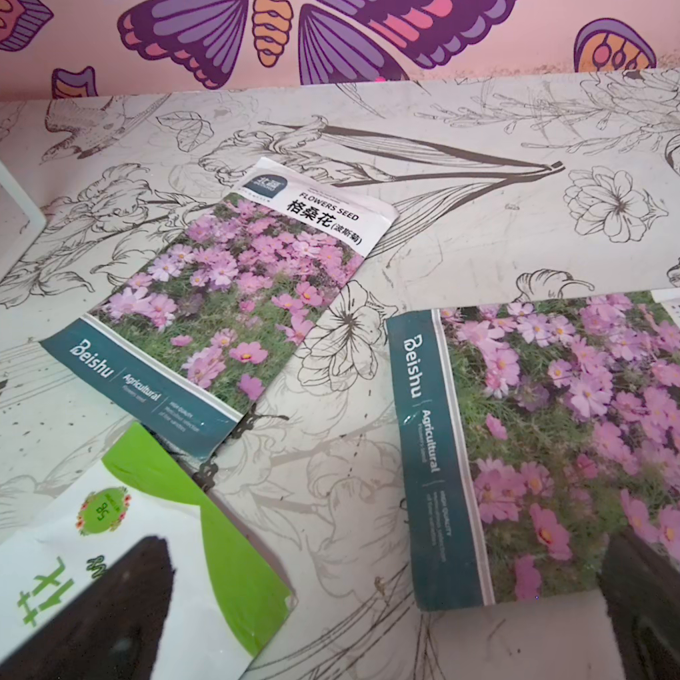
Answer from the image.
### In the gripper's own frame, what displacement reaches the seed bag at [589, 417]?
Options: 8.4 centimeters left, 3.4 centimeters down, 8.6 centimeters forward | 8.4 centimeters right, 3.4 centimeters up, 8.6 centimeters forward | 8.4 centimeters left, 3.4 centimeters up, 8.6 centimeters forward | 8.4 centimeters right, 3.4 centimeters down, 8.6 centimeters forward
8.4 centimeters right, 3.4 centimeters down, 8.6 centimeters forward

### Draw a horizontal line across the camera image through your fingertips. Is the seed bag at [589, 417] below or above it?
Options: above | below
above

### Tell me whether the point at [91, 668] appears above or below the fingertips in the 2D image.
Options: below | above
below

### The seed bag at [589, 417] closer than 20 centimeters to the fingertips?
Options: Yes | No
Yes

